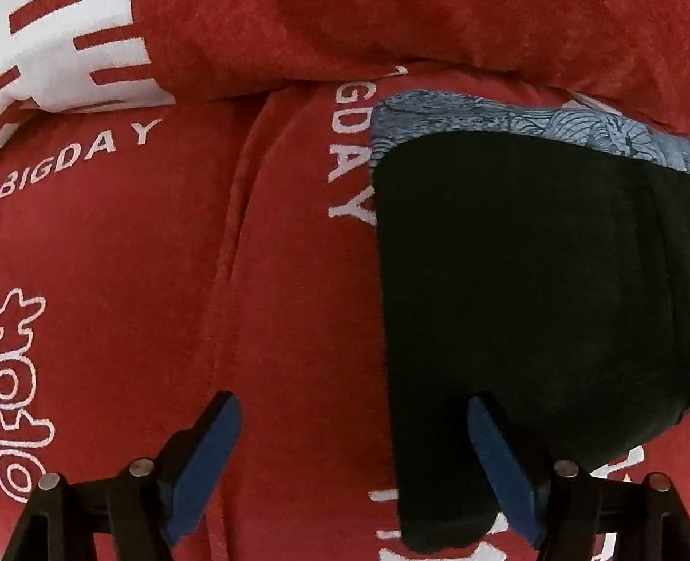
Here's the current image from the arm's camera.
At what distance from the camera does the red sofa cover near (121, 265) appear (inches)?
8.7 inches

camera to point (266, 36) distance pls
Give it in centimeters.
20.4 centimeters

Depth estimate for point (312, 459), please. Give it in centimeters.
18.3 centimeters

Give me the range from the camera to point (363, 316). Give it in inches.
8.2 inches

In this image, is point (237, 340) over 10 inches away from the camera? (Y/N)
N

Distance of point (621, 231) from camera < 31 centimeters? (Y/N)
Y

